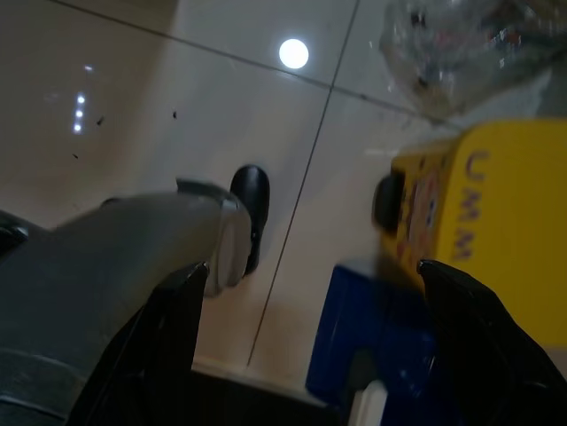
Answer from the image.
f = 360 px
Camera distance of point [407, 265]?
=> 474 mm
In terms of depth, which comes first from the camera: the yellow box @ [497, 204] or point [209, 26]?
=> The yellow box @ [497, 204]
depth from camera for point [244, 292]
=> 671 mm
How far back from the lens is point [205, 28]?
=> 611 mm
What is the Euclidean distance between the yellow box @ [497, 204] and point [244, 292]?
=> 450 mm
